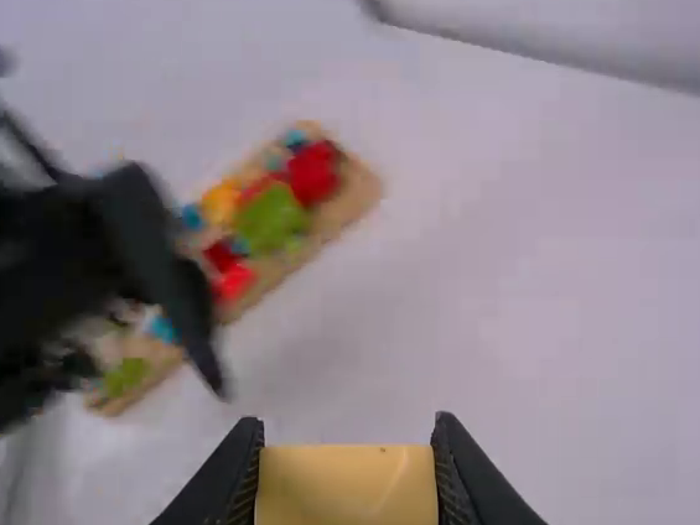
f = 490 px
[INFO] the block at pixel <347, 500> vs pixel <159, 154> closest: block at pixel <347, 500>
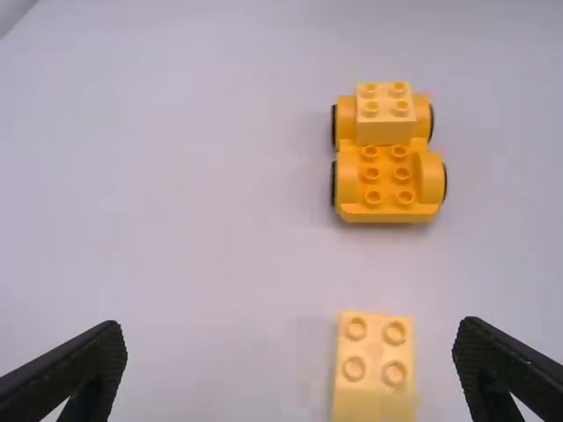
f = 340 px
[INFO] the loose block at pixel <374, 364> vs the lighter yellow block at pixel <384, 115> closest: loose block
